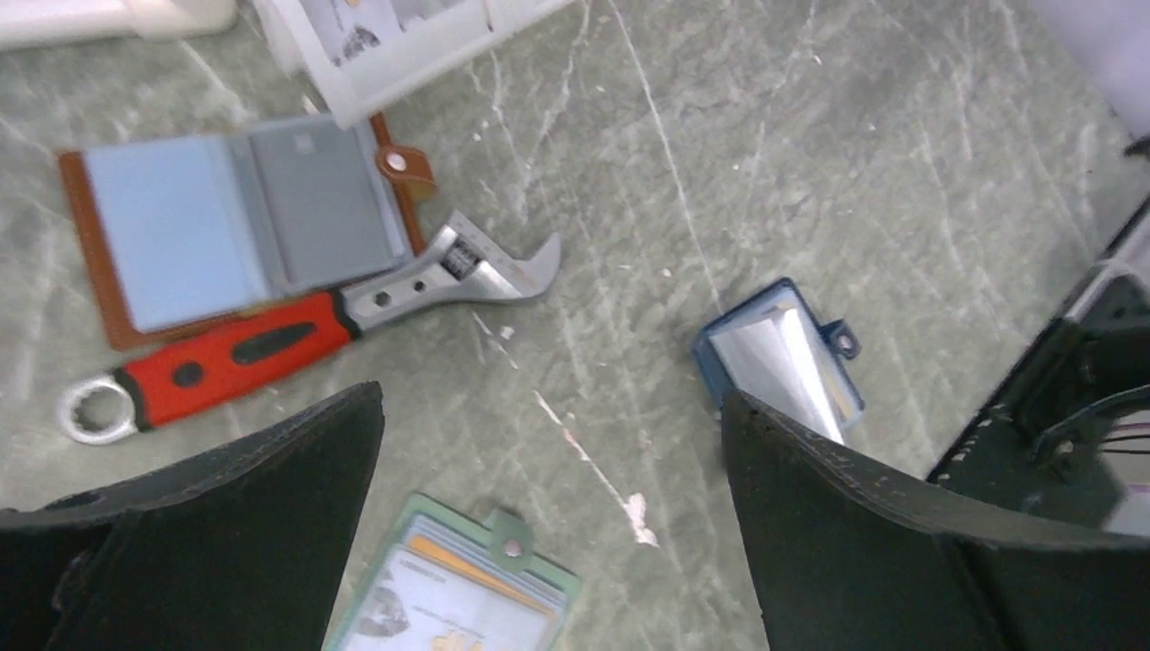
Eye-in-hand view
[request] How wide must the gripper open to fit around the card holder at pixel x=265, y=216?
[reply] 9.3 cm.
[request] Give me the depth of the card holder at pixel x=265, y=216.
[reply] 30.3 cm.
